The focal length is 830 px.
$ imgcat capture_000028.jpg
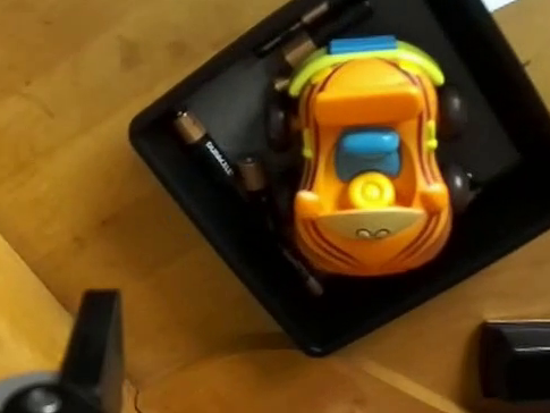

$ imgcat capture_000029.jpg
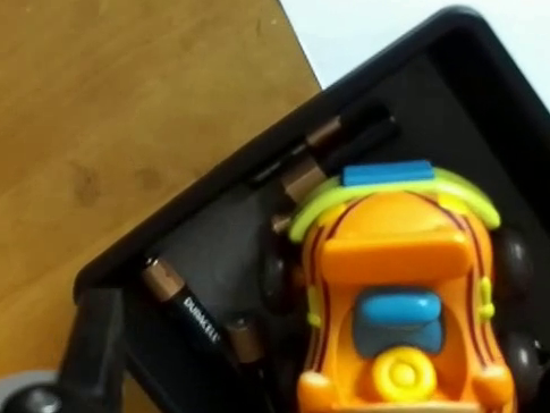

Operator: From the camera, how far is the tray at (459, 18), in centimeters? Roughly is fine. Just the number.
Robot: 27
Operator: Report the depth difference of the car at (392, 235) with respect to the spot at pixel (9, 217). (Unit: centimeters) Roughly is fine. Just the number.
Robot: -7
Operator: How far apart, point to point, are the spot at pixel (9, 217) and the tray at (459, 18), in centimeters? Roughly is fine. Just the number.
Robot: 19
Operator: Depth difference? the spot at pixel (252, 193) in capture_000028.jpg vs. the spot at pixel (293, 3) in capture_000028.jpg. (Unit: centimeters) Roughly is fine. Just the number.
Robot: 7
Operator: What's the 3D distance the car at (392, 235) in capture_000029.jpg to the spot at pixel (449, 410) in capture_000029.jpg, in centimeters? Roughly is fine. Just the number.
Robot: 6
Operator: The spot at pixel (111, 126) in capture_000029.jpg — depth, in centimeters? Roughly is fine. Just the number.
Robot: 33
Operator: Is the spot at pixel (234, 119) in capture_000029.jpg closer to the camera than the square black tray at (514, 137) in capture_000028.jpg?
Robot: yep
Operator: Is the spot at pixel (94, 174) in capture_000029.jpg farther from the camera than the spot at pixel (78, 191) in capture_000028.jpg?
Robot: nope
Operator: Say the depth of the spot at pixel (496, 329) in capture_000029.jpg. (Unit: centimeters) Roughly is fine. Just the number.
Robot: 35
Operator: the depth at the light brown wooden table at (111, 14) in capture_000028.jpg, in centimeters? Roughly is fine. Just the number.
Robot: 43
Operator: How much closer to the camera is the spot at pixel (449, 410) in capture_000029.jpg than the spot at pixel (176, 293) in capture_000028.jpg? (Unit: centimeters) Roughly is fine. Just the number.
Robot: 22
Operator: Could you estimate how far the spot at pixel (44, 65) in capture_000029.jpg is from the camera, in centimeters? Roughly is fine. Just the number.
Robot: 32
